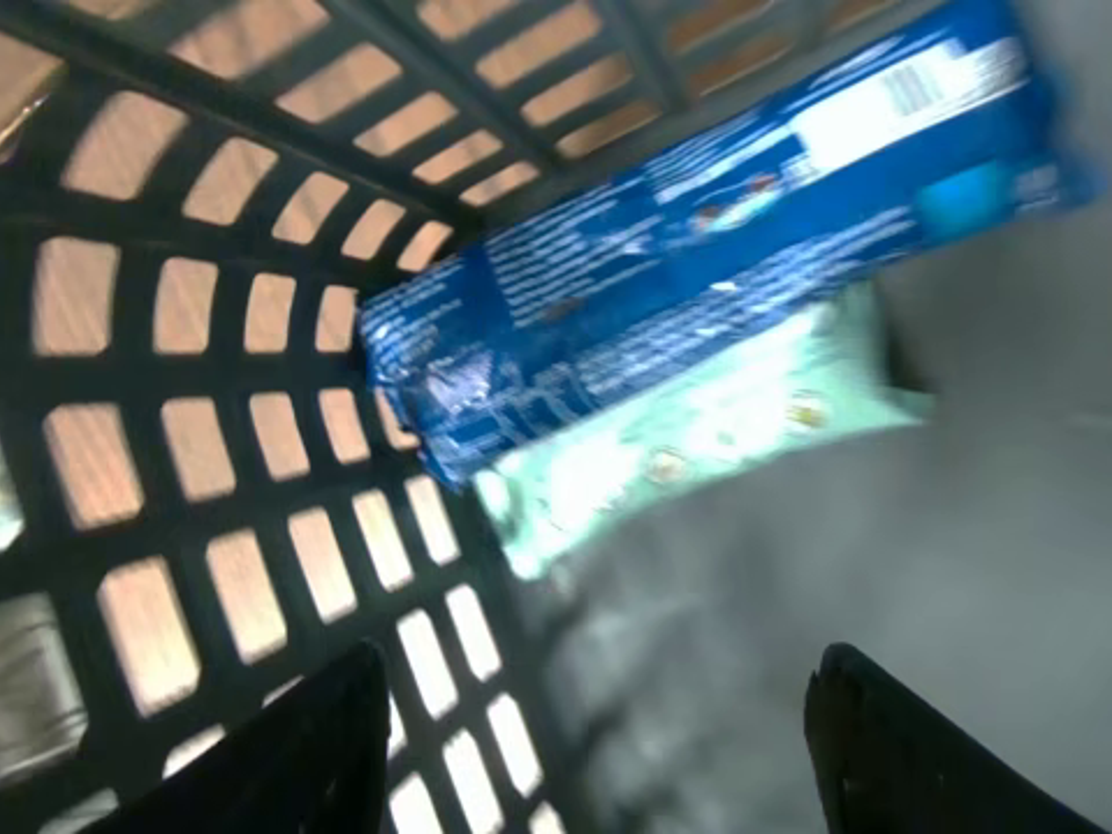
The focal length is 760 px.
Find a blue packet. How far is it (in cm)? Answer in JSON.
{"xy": [900, 154], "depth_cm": 16.8}
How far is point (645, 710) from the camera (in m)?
0.234
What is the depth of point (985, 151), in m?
0.168
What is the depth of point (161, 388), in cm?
15.5
